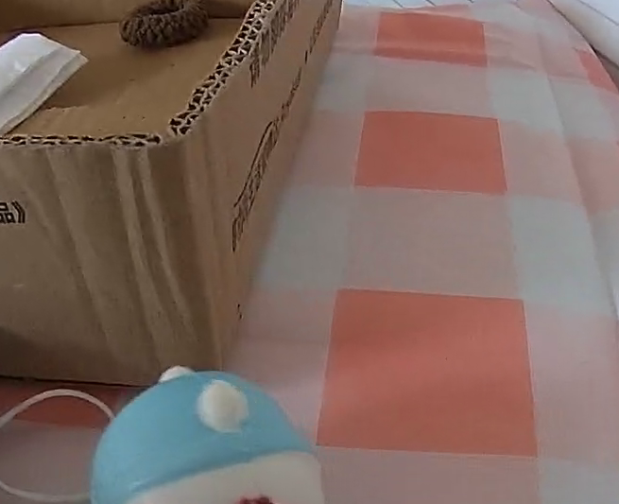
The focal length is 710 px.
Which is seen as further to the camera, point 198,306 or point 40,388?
point 40,388

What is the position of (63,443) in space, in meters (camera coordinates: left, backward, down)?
(0.064, -0.170, 0.047)

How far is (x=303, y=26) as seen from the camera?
246mm

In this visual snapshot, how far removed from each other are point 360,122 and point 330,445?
0.155m

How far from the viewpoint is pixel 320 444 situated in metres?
0.167

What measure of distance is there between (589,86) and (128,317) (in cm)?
26.4

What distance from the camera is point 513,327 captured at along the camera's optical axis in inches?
7.71

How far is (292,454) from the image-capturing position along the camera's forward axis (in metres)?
0.125

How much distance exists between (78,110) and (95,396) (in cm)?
13.6

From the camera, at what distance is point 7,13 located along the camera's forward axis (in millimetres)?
365

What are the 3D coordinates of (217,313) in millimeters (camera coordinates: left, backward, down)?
(21, -165, 14)

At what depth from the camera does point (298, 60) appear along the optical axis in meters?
0.242

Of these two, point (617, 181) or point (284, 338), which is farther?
point (617, 181)

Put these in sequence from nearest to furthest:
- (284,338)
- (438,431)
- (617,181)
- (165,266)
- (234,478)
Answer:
(234,478), (165,266), (438,431), (284,338), (617,181)

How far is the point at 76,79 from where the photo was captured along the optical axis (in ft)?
1.005

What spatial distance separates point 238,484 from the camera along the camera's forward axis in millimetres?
118

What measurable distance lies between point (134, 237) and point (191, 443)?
4.5cm
